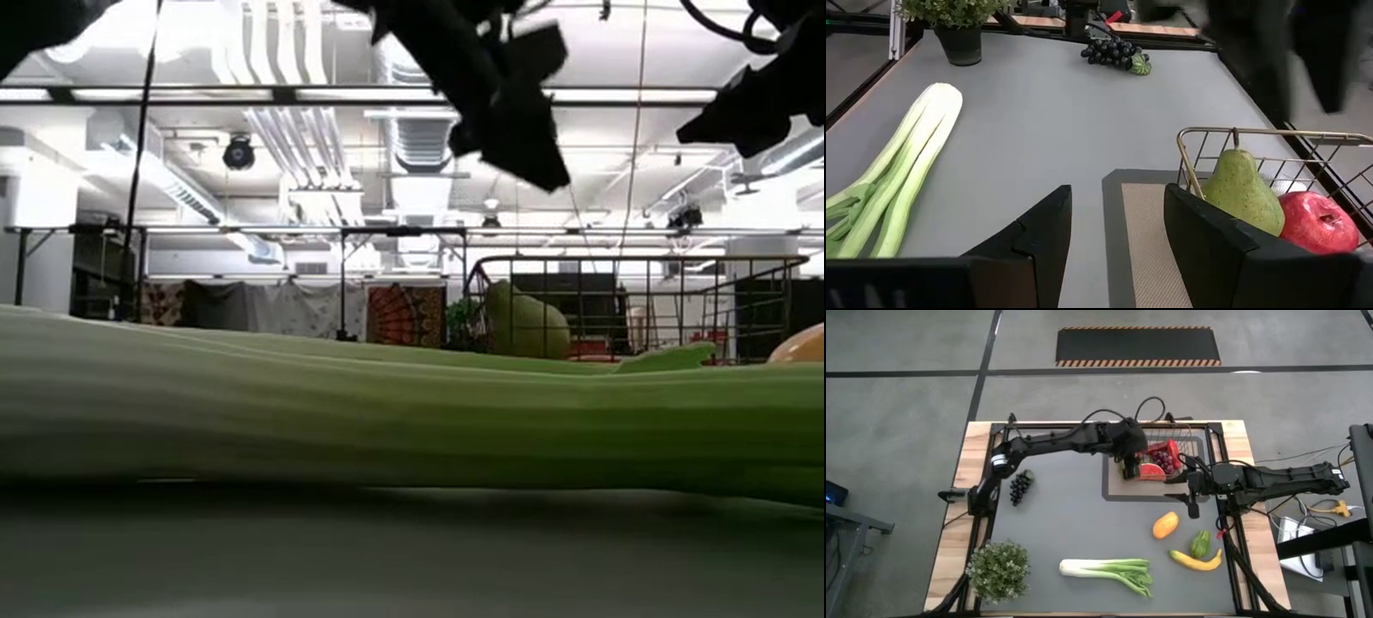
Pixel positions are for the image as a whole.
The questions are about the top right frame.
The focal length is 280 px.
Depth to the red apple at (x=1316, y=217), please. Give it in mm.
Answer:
268 mm
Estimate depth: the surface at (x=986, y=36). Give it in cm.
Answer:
67 cm
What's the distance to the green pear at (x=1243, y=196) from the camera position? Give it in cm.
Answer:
26 cm
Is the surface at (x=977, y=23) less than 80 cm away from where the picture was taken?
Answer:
Yes
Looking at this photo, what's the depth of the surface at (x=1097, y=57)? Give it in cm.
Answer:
59 cm
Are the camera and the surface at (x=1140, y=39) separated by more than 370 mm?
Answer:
Yes
